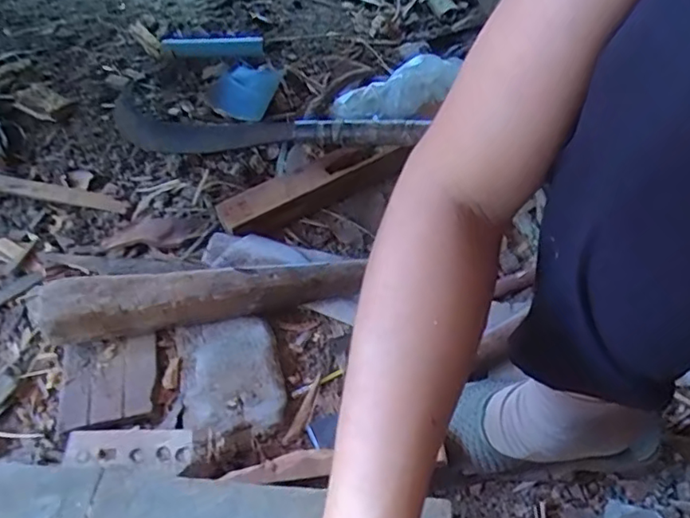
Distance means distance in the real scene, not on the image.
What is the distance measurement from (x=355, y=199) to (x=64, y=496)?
18.01 inches

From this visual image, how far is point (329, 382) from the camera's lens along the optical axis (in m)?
0.592

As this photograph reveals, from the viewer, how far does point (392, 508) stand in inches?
10.70

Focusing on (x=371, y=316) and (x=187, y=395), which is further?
(x=187, y=395)

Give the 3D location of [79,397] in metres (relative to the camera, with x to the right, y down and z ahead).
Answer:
(-0.255, 0.133, 0.568)

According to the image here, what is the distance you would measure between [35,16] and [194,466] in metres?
0.935

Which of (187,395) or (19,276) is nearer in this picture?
(187,395)

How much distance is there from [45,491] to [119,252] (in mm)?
313

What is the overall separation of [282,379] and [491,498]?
0.720 ft

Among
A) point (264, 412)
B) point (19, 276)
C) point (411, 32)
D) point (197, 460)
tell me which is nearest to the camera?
point (197, 460)

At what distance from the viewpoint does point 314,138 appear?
73.7 centimetres

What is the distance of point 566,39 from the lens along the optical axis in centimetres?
21.8

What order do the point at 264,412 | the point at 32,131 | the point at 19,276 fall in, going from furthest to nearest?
the point at 32,131 → the point at 19,276 → the point at 264,412

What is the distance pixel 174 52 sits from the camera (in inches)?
33.77

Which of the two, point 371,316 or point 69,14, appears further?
point 69,14

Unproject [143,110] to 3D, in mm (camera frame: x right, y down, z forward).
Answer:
(-286, -211, 840)

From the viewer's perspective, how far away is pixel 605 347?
0.290 meters

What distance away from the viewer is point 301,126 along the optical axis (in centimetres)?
74.0

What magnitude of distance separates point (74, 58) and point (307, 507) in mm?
822

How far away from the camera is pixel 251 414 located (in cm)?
55.0

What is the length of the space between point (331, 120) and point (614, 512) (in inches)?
20.35

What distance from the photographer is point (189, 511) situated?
41.2 centimetres

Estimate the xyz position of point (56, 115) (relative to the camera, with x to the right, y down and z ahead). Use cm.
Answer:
(-41.0, -20.5, 84.1)
